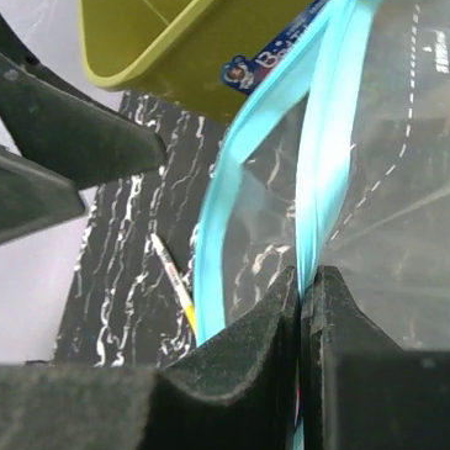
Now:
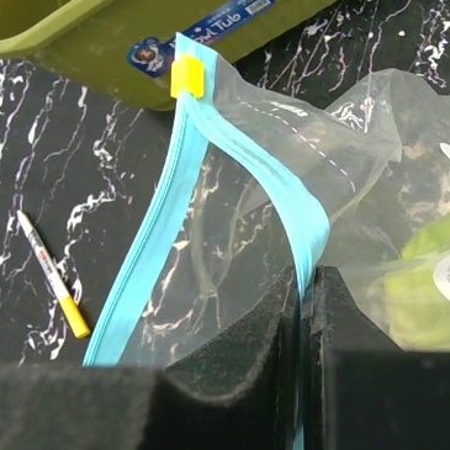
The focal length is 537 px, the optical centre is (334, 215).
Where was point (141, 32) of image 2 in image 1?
[230, 51]
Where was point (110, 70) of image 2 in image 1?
[209, 93]
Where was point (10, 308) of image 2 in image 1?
[148, 320]
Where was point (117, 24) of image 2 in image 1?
[207, 46]
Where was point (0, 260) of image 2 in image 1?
[140, 279]
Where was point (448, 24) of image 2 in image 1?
out of view
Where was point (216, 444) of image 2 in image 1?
on the gripper
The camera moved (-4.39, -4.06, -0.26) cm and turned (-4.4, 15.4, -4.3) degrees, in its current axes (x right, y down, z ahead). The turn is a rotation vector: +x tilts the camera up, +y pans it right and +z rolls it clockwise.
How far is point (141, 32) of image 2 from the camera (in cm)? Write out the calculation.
Match in image 1: (230, 51)
Lens distortion: small
Corrected for the turn = (230, 51) rotated by (4.4, -15.4, 4.3) degrees = (79, -28)
Shift in x = 79 − 141 = -62 px
Pixels from centre = 79 − 334 = -255 px
Depth = (focal length × move right − pixels from centre × move ahead) ÷ shift = (537 × (-4.39) − (-255) × (-0.26)) ÷ (-62) = (-2357.43 − 66.3) ÷ (-62) = -2423.73 ÷ (-62) = 39.1 cm
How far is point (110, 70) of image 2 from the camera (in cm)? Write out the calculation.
Match in image 1: (209, 93)
Lens distortion: small
Corrected for the turn = (209, 93) rotated by (4.4, -15.4, 4.3) degrees = (50, 17)
Shift in x = 50 − 110 = -60 px
Pixels from centre = 50 − 334 = -284 px
Depth = (focal length × move right − pixels from centre × move ahead) ÷ shift = (537 × (-4.39) − (-284) × (-0.26)) ÷ (-60) = (-2357.43 − 73.84) ÷ (-60) = -2431.27 ÷ (-60) = 40.5 cm
